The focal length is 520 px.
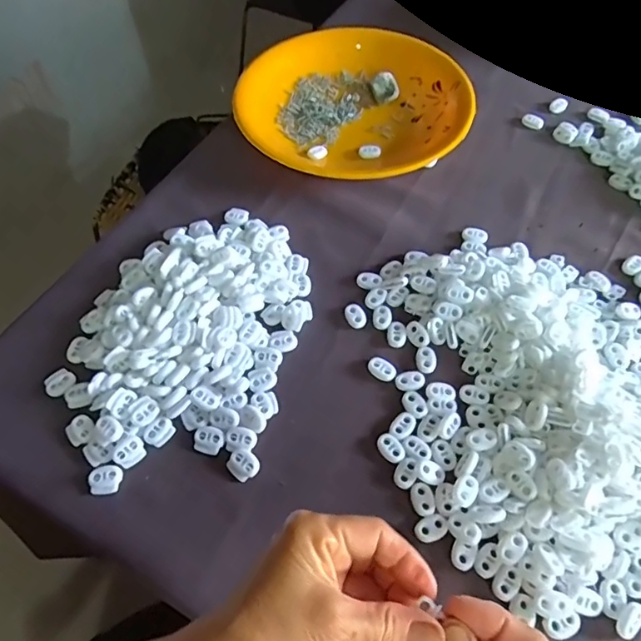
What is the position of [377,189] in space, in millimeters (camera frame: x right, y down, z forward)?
(57, -130, 518)

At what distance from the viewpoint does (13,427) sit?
0.39 meters

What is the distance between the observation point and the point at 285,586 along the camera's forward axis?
0.23 meters

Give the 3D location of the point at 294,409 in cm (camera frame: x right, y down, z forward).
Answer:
(-2.0, 6.7, 39.5)

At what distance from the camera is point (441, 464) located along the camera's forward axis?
0.37m

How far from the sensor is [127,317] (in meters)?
0.41

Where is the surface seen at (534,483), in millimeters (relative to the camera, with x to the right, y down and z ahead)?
(144, 109, 350)

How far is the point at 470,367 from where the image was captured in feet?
1.35

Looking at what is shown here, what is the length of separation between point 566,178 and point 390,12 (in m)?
0.37

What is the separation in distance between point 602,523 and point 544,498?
37mm

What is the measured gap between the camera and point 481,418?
0.39 meters

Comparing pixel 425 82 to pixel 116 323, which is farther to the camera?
pixel 425 82

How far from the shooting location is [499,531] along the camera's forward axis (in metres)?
0.34

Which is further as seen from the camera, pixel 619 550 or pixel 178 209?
pixel 178 209

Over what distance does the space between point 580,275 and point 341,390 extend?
24.0 centimetres

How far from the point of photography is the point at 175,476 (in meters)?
0.37

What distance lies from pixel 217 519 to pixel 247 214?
0.920ft

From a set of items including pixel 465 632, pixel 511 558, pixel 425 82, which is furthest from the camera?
pixel 425 82

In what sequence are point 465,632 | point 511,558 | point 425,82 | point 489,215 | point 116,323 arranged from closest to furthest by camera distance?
1. point 465,632
2. point 511,558
3. point 116,323
4. point 489,215
5. point 425,82

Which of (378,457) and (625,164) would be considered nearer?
(378,457)

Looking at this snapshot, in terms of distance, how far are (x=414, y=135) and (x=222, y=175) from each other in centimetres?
20.7

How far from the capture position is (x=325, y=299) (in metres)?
0.45

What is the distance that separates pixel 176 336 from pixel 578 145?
460 millimetres
